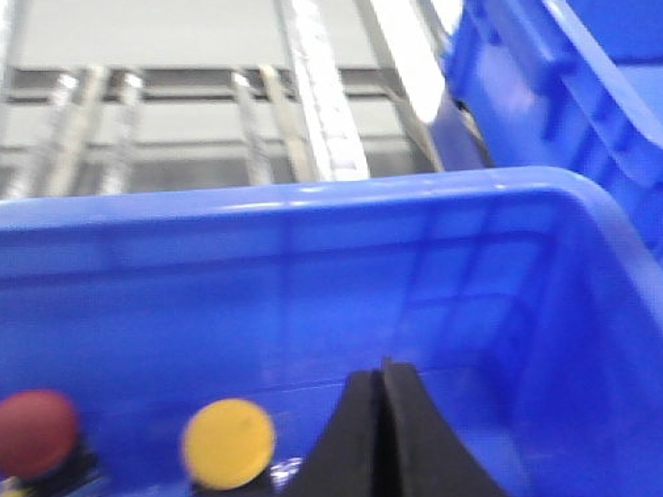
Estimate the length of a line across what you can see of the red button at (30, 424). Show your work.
Actual span ≈ 3.6 cm
Edge pixels: (30, 391), (30, 479)
Span in pixels = 479 - 391 = 88 px
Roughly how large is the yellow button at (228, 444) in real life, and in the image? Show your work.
Actual span ≈ 3.8 cm
Edge pixels: (183, 444), (275, 444)
Span in pixels = 275 - 183 = 92 px
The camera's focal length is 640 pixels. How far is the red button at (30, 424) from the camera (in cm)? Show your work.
Depth = focal length · actual span / span in pixels = 640 · 3.6 / 88 = 26.2 cm
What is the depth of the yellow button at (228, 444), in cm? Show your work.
Depth = focal length · actual span / span in pixels = 640 · 3.8 / 92 = 26.4 cm
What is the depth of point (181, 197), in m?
0.251
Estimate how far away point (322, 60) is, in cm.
62.0
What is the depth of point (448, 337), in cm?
36.7
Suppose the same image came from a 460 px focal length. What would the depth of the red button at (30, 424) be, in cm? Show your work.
Depth = focal length · actual span / span in pixels = 460 · 3.6 / 88 = 18.8 cm
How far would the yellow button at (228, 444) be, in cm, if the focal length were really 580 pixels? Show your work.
Depth = focal length · actual span / span in pixels = 580 · 3.8 / 92 = 24.0 cm
